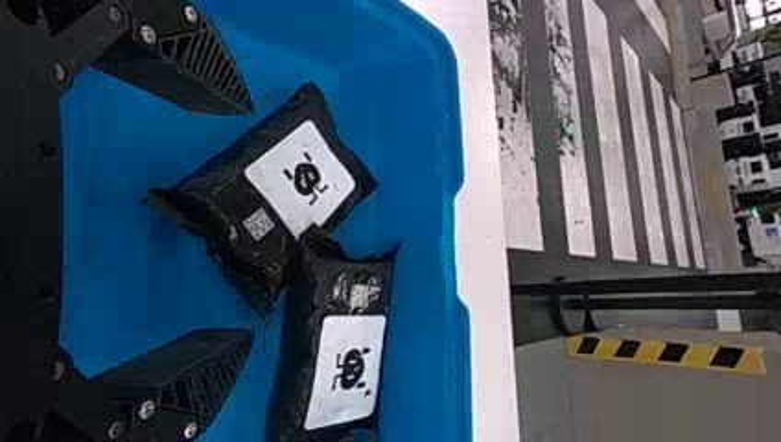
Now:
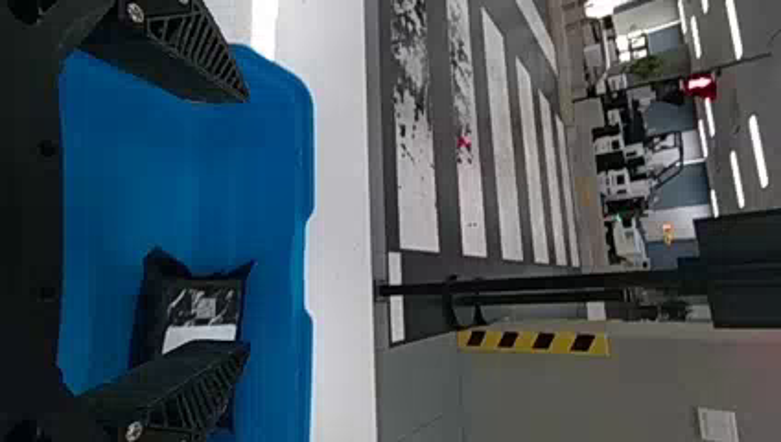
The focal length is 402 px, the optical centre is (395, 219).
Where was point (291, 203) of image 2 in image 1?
[439, 175]
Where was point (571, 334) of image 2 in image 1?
[711, 346]
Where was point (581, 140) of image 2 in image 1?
[702, 125]
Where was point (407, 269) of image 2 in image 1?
[513, 269]
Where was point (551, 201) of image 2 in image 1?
[668, 195]
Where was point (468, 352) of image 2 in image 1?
[579, 361]
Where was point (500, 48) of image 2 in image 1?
[602, 28]
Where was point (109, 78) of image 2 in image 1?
[250, 46]
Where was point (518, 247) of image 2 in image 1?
[631, 247]
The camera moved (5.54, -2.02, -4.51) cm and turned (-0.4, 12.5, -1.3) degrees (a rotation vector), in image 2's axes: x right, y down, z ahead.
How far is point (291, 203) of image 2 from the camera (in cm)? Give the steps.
Match in image 1: (439, 175)
Lens distortion: small
With the camera's turn undone = (439, 175) rotated by (0.4, -12.5, 1.3) degrees = (352, 172)
Shift in x = 352 − 291 = 61 px
Pixels from centre = 352 − 395 = -43 px
Depth = (focal length × move right − pixels from centre × move ahead) / shift = (402 × 5.54 − (-43) × (-4.51)) / 61 = (2227.08 − 193.93) / 61 = 2033.15 / 61 = 33.3 cm
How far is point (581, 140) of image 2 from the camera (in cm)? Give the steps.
Match in image 1: (702, 125)
Lens distortion: small
With the camera's turn undone = (702, 125) rotated by (0.4, -12.5, 1.3) degrees = (583, 139)
Shift in x = 583 − 581 = 2 px, too small to triangulate
Depth ≈ 661.6 cm
